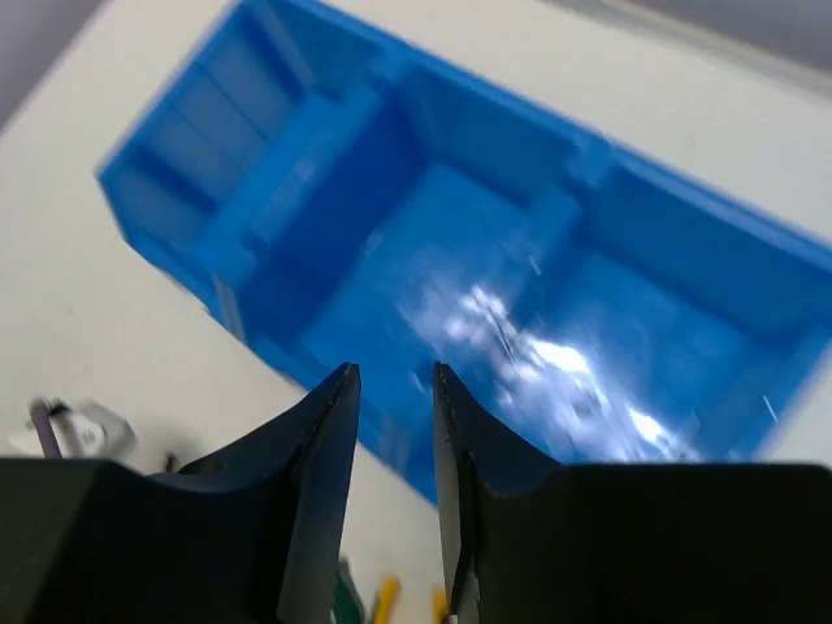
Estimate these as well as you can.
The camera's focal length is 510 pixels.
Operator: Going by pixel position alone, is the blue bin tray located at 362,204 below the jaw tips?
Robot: no
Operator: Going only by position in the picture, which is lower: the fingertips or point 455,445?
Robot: point 455,445
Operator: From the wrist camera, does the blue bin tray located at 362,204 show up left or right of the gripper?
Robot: left
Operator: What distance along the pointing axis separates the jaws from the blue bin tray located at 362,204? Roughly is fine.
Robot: roughly 0.23 m
